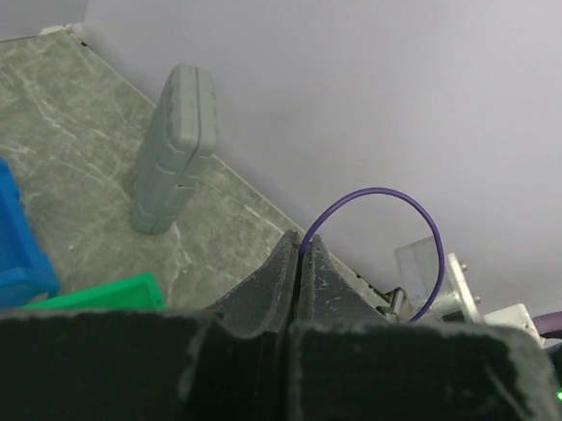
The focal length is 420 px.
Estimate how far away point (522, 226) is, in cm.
61.8
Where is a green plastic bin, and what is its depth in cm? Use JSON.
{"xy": [132, 293], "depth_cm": 42.5}
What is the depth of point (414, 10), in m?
0.50
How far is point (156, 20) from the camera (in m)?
0.63
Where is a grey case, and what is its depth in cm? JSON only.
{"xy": [177, 146], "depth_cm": 41.5}
